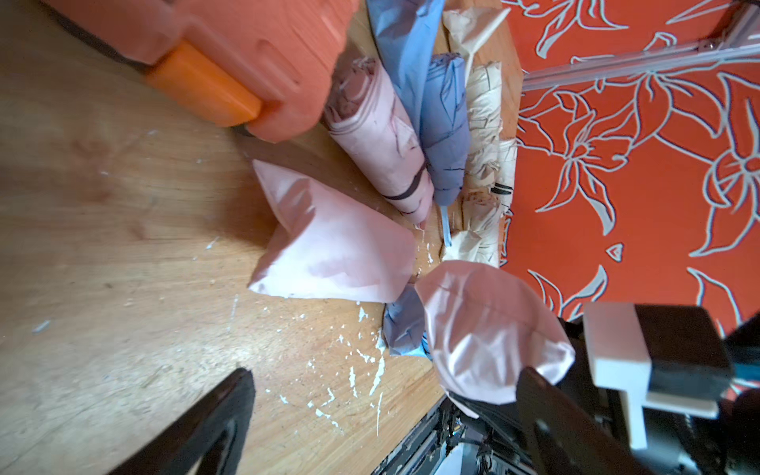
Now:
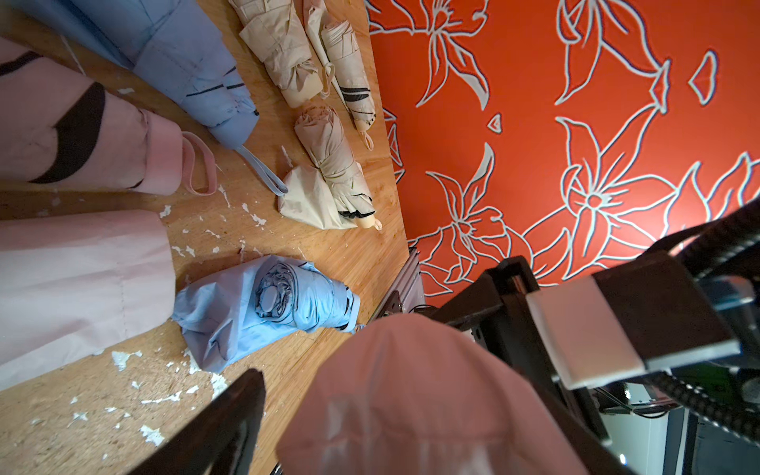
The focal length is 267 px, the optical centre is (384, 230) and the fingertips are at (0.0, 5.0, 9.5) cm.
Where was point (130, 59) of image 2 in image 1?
[424, 144]
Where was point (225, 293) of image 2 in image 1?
[422, 301]
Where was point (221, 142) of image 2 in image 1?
[436, 200]
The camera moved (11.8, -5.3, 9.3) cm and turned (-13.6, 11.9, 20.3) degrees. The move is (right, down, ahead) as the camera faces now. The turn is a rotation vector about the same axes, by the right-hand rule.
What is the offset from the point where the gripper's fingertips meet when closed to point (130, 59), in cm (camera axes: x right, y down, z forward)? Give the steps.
In image 1: (424, 144)
Lens distortion: small
Corrected for the turn = (424, 144) rotated by (13.6, -11.9, -20.3) degrees = (322, 68)
Parallax in x = 322 - 130 = 192 px
Pixels from centre = 322 - 384 = -62 px
Depth = (focal length * move right - pixels from centre * move ahead) / parallax = (267 * 11.8 - (-62) * 9.3) / 192 = (3150.6 - (-576.6)) / 192 = 3727.2 / 192 = 19.4 cm
Right of the camera: about -18.6 cm
Down from the camera: about -11.6 cm
From the fingertips = (right, down, depth) - fingertips = (-18.6, -11.6, 19.4) - (0.0, 5.0, 9.5) = (-18.6, -16.6, 9.9) cm
Is that point where the fingertips would close? no
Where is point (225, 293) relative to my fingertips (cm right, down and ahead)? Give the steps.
In image 1: (422, 301)
Lens distortion: small
Corrected for the turn = (422, 301) rotated by (13.6, -11.9, -20.3) degrees = (377, 229)
Parallax in x = 377 - 225 = 152 px
Pixels from centre = 377 - 384 = -7 px
Depth = (focal length * move right - pixels from centre * move ahead) / parallax = (267 * 11.8 - (-7) * 9.3) / 152 = (3150.6 - (-65.1)) / 152 = 3215.7 / 152 = 21.2 cm
Right of the camera: about -12.7 cm
Down from the camera: about 4.8 cm
From the fingertips = (right, down, depth) - fingertips = (-12.7, 4.8, 21.2) - (0.0, 5.0, 9.5) = (-12.7, -0.2, 11.7) cm
Is that point where the fingertips would close? no
